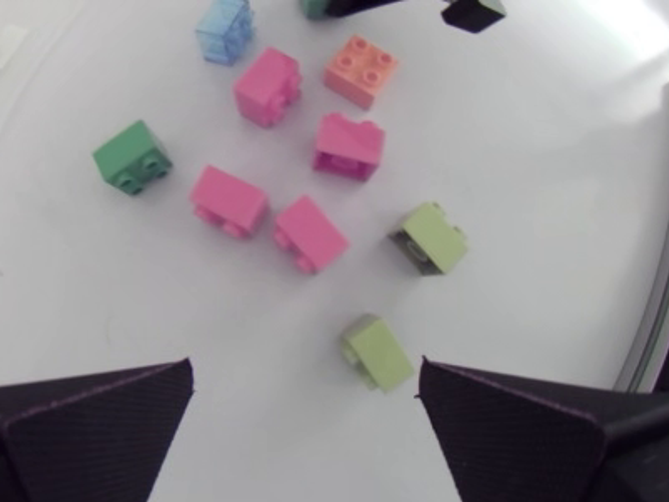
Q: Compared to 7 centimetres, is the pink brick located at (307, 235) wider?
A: No
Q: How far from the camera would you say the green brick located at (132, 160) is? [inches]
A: 7 inches
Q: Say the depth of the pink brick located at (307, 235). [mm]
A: 168 millimetres
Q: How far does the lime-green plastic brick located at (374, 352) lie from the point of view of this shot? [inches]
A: 7 inches
